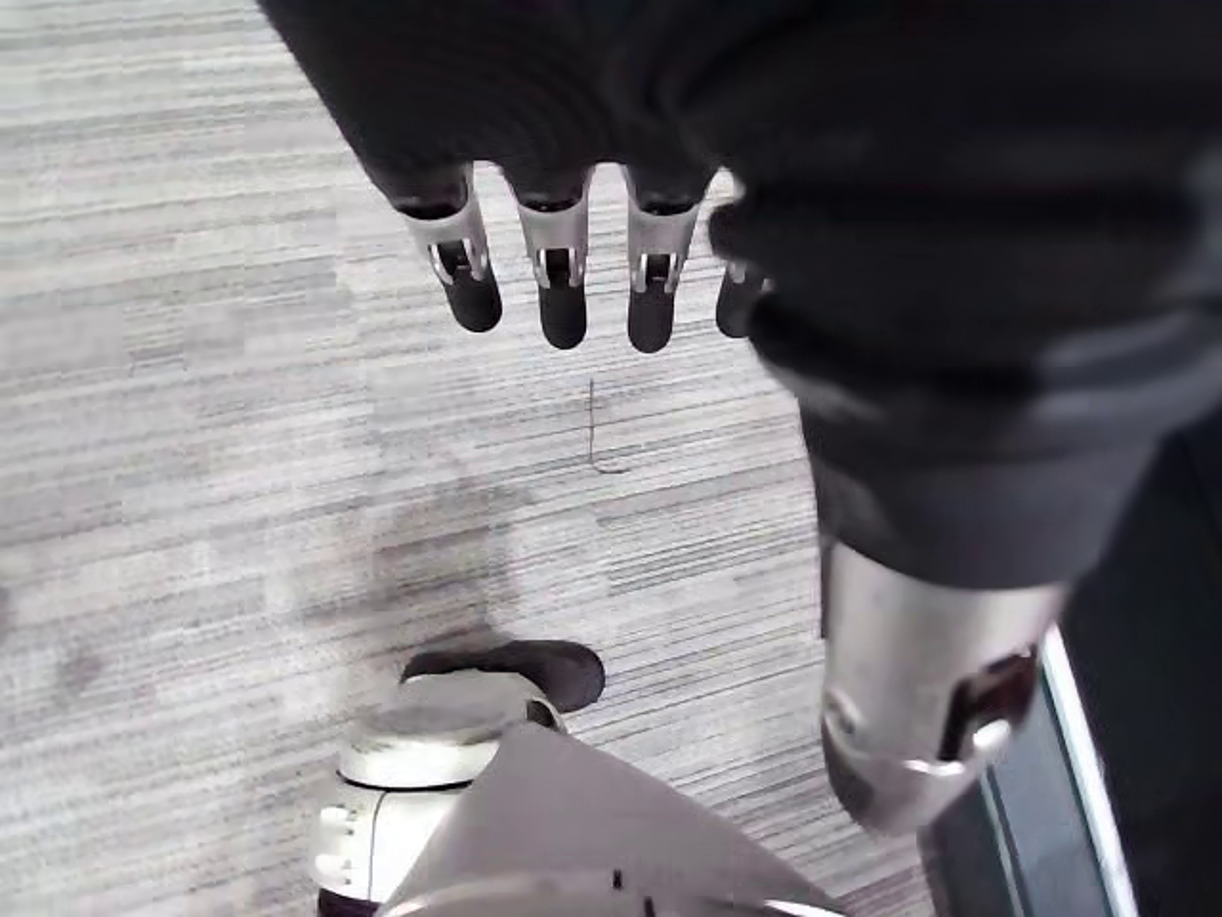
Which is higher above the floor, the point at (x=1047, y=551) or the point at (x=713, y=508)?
The point at (x=1047, y=551) is higher.

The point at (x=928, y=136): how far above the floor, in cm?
Its height is 55.9 cm.

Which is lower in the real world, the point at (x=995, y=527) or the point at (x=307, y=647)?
It's the point at (x=307, y=647).

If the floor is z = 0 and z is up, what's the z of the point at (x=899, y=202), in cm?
Its height is 55.4 cm.

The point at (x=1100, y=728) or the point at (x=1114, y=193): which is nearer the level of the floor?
The point at (x=1100, y=728) is lower.

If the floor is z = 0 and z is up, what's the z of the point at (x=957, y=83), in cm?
Its height is 56.2 cm.

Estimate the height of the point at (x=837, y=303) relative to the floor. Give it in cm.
It's 54.4 cm up.

